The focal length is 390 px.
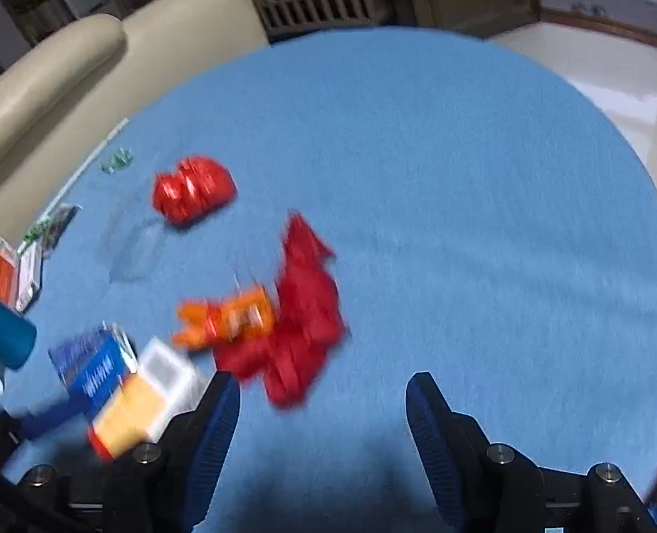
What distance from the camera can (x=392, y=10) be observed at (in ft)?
5.792

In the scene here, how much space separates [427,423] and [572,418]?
0.428 feet

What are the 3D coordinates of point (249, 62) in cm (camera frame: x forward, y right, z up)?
(62.0, -14.2, 37.1)

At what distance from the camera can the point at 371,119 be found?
0.381 m

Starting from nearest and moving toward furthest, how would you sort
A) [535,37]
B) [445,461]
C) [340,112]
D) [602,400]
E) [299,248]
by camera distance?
1. [445,461]
2. [602,400]
3. [299,248]
4. [340,112]
5. [535,37]

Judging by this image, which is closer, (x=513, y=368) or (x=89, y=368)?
(x=513, y=368)

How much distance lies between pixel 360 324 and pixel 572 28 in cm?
249.7

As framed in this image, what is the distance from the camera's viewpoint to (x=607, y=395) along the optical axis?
164 mm

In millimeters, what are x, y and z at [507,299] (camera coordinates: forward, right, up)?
(220, 111, -20)

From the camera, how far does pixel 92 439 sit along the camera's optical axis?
188 mm

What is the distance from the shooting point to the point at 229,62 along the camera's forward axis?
0.658 meters

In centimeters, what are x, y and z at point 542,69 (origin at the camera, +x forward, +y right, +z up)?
(36.5, 25.7, 23.7)

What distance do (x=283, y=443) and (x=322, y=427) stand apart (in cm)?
2.6

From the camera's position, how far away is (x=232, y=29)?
31.32 inches

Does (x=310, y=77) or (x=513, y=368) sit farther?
(x=310, y=77)

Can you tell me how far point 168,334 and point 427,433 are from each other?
246mm

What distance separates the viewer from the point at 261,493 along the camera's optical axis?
0.192 meters

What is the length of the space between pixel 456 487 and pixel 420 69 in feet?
1.532

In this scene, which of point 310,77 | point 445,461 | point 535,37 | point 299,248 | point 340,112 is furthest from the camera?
point 535,37

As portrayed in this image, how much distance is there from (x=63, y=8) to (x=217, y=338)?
483.7 cm

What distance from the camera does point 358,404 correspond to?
8.30 inches

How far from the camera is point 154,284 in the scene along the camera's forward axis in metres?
0.328

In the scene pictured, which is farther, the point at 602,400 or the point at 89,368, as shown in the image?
the point at 89,368
